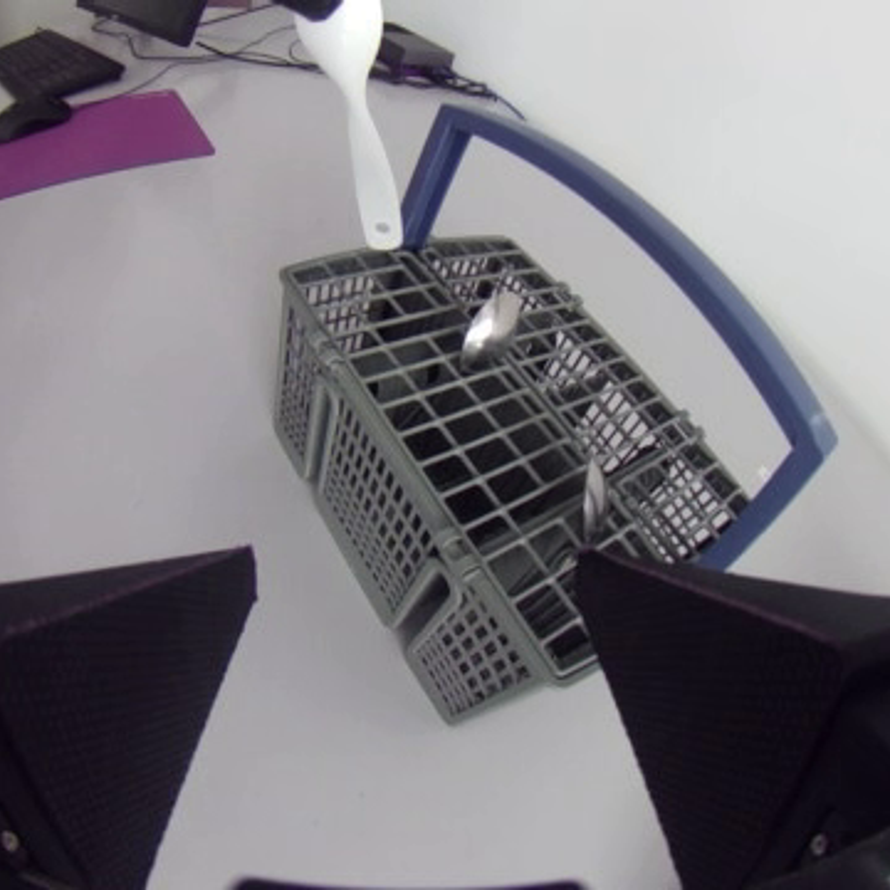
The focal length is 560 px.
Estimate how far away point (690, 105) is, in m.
0.632
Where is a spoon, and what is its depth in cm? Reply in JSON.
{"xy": [337, 38], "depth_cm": 14.3}
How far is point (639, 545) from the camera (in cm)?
20.7
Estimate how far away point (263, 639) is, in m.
0.259
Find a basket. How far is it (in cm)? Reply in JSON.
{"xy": [441, 453], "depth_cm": 20.7}
